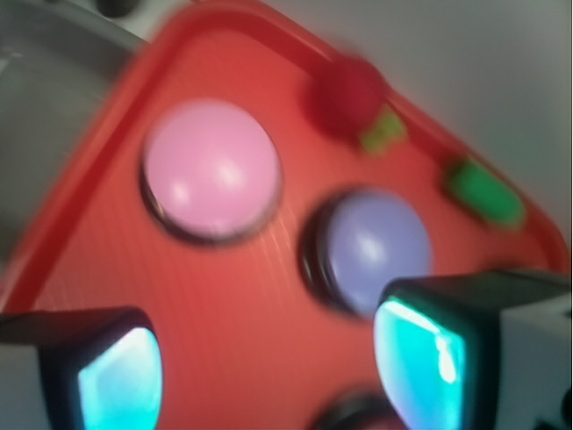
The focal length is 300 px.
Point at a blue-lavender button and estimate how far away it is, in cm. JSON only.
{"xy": [376, 246], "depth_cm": 17.5}
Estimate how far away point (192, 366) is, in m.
0.180
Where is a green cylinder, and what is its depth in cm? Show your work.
Pixel: (483, 192)
Opposite edges: (475, 214), (500, 180)
Span in pixels = √((500 − 475)² + (214 − 180)²) = 42 px
Actual span ≈ 3.1 cm
Distance from the camera = focal length × actual span ÷ span in pixels = 300 × 3.1 ÷ 42 = 22.1 cm
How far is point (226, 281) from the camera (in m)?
0.188
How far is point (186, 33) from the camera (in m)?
0.187
